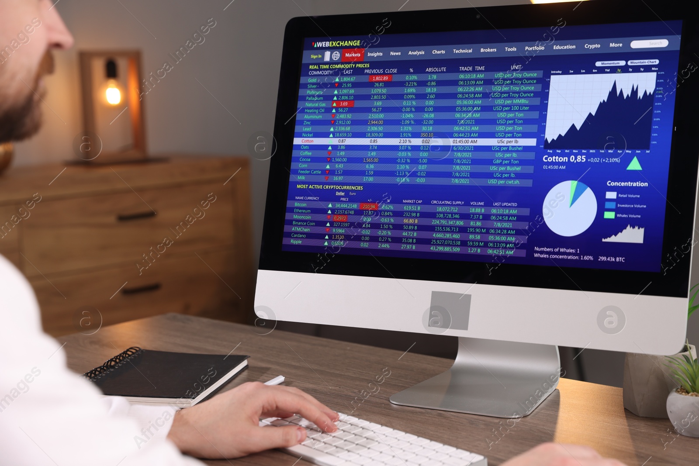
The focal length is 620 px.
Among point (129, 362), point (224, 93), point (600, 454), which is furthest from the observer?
point (224, 93)

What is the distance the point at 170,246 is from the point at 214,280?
0.33m

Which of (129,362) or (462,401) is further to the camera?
(129,362)

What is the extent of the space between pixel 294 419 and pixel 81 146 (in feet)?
8.11

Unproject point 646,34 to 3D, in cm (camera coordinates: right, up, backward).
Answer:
(42, 28, -88)

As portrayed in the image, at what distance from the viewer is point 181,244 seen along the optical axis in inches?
114

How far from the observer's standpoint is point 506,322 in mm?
905

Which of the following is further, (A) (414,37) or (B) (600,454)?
(A) (414,37)

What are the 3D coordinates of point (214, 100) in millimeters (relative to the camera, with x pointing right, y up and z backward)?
(-761, 747, -3484)

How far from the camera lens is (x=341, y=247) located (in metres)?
1.00

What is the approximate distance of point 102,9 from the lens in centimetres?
299

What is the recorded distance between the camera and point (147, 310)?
2783 mm

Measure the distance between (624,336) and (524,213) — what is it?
0.70 ft

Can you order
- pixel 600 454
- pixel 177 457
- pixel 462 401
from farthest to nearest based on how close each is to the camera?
pixel 462 401
pixel 600 454
pixel 177 457

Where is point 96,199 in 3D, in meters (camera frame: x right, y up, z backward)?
(-1.05, 0.14, -2.57)

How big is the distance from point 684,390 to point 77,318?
2.30 metres

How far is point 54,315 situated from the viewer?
2443 mm

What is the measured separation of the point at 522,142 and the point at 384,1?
2270 millimetres

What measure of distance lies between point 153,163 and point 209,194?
294 millimetres

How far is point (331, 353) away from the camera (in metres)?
1.19

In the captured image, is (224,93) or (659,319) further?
(224,93)

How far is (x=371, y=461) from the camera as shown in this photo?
0.72 m

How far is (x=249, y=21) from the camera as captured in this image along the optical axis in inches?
141
